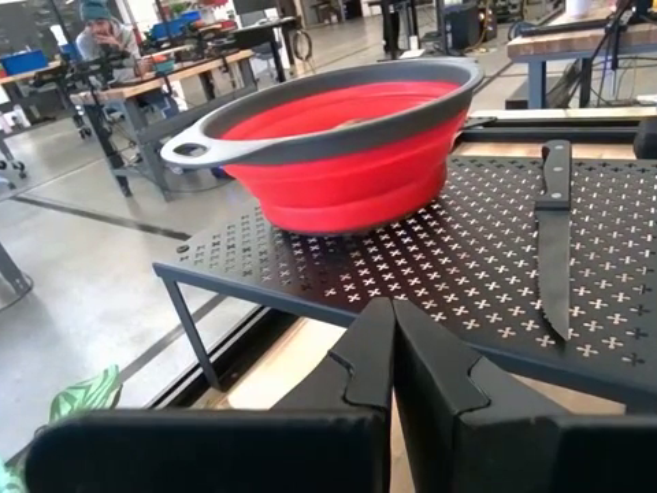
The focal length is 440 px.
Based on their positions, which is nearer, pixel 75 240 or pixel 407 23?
pixel 75 240

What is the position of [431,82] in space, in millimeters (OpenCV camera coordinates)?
(80, -126, 339)

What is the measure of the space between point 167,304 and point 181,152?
2113 mm

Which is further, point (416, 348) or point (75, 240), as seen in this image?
point (75, 240)

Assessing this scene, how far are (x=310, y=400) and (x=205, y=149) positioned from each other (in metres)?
0.215

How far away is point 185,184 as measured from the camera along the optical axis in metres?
3.757

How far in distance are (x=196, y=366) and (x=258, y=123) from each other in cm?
22.8

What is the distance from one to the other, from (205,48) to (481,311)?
3.895m

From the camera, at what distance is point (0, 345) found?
7.217ft

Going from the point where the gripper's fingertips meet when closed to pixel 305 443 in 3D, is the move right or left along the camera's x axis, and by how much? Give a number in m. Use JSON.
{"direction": "left", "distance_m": 0.018}

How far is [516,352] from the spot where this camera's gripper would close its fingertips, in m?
0.096

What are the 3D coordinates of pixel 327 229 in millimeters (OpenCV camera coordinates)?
(0, -11, 282)

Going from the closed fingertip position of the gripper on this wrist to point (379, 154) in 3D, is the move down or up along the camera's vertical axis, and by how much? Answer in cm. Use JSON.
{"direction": "up", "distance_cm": 7.0}

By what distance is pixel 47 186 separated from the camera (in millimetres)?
4517

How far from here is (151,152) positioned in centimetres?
335.3

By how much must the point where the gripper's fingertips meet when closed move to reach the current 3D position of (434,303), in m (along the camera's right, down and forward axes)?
(0.036, 0.008, 0.107)

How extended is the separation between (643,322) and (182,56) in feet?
12.592

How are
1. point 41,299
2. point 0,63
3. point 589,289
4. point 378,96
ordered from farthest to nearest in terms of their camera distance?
point 0,63 > point 41,299 > point 378,96 > point 589,289

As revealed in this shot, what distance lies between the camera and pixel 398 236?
277 millimetres

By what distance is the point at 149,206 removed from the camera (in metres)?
3.476

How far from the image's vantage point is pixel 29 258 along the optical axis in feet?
10.087

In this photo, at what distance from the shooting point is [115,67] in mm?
3242

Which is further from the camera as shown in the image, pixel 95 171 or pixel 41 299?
pixel 95 171

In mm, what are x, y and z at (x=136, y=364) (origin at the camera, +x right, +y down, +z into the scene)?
(-794, 491, 1868)

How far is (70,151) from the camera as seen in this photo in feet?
18.002

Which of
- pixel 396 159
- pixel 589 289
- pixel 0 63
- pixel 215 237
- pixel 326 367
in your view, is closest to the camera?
pixel 326 367

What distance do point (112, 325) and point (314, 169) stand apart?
2221 millimetres
